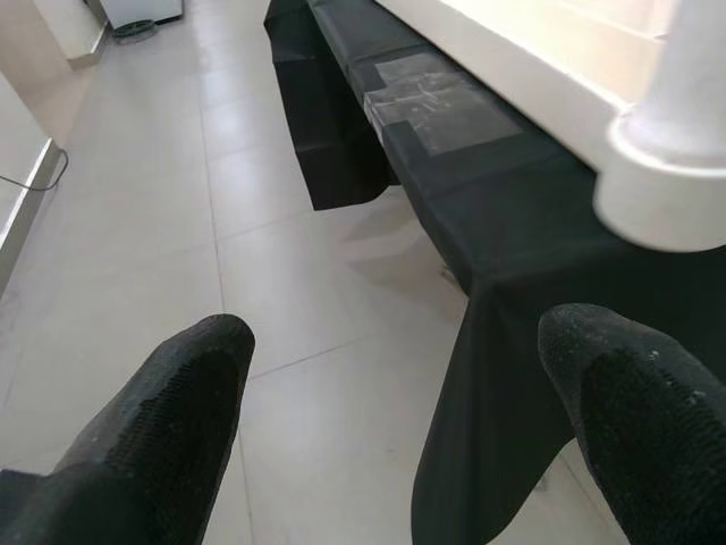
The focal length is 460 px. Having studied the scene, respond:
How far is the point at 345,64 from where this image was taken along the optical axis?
43.5cm

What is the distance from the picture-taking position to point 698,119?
0.164 m

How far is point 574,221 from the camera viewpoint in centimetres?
22.2

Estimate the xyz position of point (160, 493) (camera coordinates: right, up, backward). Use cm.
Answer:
(-2.9, -2.9, -6.3)

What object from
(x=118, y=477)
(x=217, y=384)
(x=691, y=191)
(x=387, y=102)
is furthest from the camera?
(x=387, y=102)

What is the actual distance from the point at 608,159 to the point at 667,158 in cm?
2.6

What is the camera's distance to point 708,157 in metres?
0.169

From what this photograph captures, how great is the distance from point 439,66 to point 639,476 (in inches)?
14.58

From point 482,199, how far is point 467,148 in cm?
5.3

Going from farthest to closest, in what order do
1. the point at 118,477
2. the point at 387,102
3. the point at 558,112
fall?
the point at 387,102 → the point at 558,112 → the point at 118,477

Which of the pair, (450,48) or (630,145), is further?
(450,48)

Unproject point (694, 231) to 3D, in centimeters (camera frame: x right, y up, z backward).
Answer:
(12.8, 1.8, -18.9)

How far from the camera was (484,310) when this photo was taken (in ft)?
0.690

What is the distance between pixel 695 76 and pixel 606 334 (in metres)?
0.126

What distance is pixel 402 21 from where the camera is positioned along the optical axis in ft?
1.581

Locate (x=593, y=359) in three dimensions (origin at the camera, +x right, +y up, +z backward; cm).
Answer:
(3.8, -1.5, -8.2)

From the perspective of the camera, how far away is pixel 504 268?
20.8 centimetres

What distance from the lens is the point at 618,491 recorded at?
75 mm

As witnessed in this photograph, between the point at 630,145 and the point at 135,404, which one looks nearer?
the point at 135,404

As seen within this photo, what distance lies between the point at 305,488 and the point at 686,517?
92.9 cm

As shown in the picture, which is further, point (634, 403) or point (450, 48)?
point (450, 48)

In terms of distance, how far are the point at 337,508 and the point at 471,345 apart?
2.483 feet

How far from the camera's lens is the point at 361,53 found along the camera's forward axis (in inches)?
17.04
